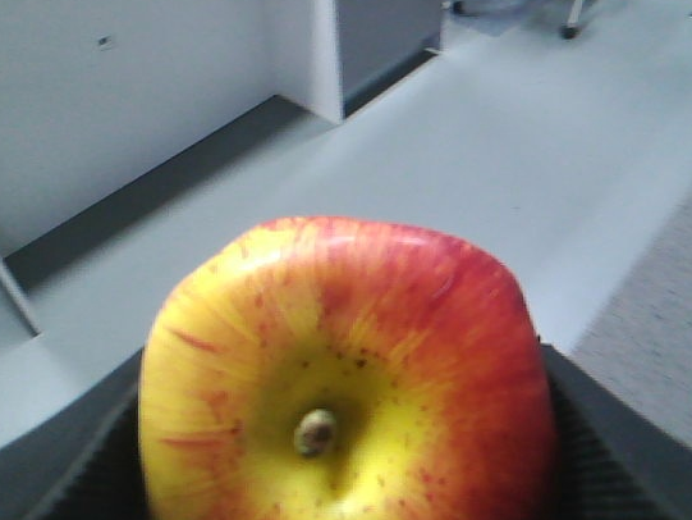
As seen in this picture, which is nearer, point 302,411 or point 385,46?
point 302,411

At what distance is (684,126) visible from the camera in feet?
6.779

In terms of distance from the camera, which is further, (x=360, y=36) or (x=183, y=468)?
(x=360, y=36)

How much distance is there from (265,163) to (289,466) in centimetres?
197.6

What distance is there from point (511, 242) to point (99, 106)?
120.8 centimetres

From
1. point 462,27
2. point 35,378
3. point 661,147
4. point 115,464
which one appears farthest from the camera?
point 462,27

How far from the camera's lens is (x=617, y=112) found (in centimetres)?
213.0

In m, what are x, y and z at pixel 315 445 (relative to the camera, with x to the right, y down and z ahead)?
(-0.004, 0.026, 0.091)

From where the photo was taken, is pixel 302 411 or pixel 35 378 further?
pixel 35 378

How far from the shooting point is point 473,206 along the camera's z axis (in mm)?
1844

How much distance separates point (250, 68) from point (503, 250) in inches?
41.78

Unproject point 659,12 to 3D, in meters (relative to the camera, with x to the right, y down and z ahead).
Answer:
(1.311, -1.038, 2.592)

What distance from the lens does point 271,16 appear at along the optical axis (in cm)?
204.0

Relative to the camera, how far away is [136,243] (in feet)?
5.910

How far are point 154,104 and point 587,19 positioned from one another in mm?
1800

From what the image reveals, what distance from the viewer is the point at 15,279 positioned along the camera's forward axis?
68.44 inches

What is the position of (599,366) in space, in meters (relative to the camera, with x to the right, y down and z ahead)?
(0.213, 0.090, 0.537)

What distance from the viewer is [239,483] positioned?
8.6cm

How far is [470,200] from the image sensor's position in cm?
186.1

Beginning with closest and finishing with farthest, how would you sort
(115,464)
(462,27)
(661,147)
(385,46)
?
(115,464) → (661,147) → (385,46) → (462,27)

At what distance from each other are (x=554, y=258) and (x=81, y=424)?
1722 mm

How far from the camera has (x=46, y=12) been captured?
1519 mm

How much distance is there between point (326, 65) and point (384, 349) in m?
2.019
